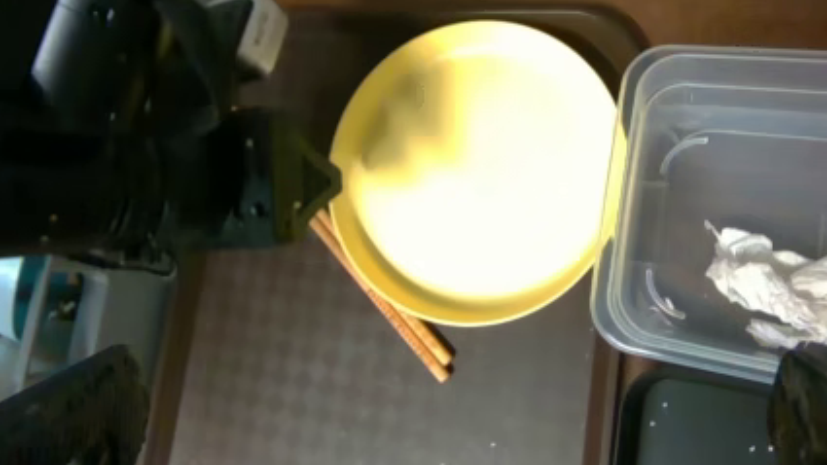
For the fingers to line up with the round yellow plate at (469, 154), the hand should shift 1.1 centimetres to the right.
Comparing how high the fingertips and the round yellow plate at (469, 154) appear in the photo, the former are lower.
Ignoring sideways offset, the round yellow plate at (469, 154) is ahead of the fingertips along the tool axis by 29.7 centimetres.
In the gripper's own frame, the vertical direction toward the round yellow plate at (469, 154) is down.
